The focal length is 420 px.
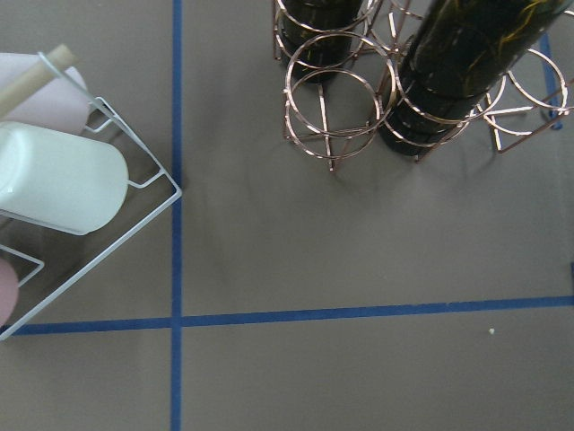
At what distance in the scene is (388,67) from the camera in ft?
1.086

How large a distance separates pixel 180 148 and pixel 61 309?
198mm

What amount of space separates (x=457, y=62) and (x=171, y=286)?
317 mm

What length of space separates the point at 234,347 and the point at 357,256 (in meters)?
0.151

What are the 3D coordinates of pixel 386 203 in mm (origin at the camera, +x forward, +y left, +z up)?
(429, -101, 15)

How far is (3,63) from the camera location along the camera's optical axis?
29.2 cm

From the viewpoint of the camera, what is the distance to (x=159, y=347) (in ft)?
1.333

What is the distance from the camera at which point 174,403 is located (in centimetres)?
39.9

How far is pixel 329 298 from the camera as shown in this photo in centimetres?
41.4

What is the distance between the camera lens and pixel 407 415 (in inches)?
15.71

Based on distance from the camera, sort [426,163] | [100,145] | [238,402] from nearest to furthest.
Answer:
[100,145], [238,402], [426,163]

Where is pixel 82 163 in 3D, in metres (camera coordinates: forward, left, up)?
(0.298, 0.147, 0.039)

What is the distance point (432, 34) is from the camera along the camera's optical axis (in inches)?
10.91

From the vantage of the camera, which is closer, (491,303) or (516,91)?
(491,303)

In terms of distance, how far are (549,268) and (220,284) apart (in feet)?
1.089

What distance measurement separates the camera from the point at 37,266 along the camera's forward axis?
0.415 m

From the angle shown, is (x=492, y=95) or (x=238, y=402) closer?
(x=238, y=402)

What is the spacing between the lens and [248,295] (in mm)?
414

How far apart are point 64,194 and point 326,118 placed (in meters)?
0.263

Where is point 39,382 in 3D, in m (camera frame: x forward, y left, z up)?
(0.400, 0.239, -0.159)

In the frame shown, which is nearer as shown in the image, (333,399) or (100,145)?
(100,145)

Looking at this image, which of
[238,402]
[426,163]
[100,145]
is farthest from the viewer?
[426,163]

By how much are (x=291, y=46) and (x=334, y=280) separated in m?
0.231
